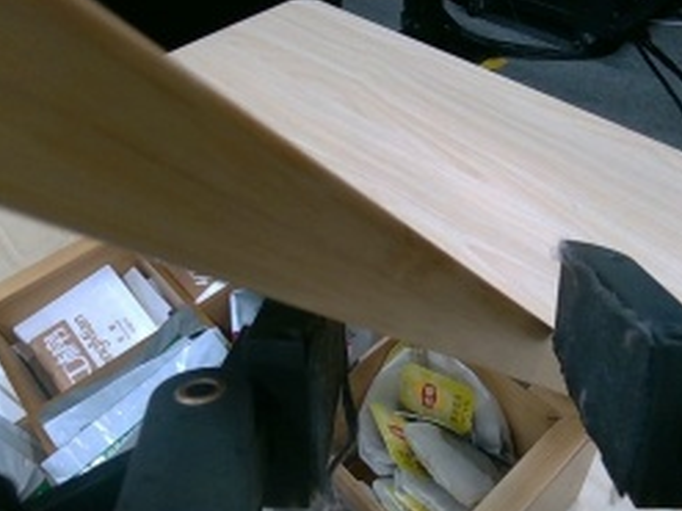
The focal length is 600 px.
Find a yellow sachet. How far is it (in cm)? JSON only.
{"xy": [434, 393], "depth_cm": 24.1}
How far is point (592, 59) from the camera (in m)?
1.72
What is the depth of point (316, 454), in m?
0.07
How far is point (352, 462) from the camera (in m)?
0.24
